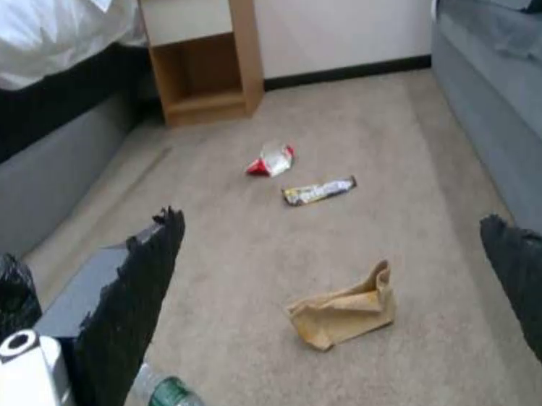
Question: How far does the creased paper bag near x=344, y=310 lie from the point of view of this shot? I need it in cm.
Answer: Approximately 56.9 cm.

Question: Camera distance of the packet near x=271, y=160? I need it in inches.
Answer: Approximately 44.0 in.

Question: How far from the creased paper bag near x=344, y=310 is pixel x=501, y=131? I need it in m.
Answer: Approximately 0.503 m.

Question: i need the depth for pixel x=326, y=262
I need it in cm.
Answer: Approximately 74.0 cm.

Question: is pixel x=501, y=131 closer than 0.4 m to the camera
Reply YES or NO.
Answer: NO.

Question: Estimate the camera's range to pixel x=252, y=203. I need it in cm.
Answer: Approximately 99.8 cm.

